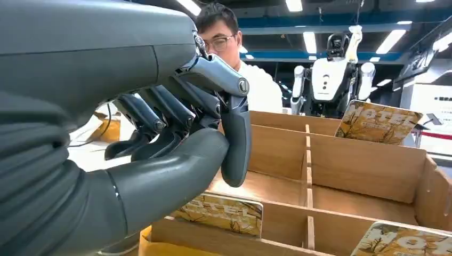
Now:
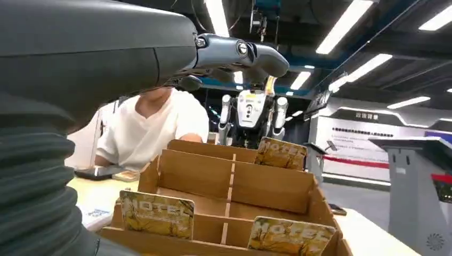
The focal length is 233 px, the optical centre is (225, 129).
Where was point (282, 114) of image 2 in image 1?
[367, 83]
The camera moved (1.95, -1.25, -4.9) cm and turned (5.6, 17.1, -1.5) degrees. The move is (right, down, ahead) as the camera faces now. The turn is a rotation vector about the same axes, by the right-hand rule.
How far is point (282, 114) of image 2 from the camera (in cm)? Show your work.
In image 1: (367, 83)
Lens distortion: small
With the camera's turn undone = (367, 83) rotated by (-5.6, -17.1, 1.5) degrees = (284, 113)
Shift in x = 284 - 282 = 2 px, too small to triangulate
Depth: about 215.7 cm
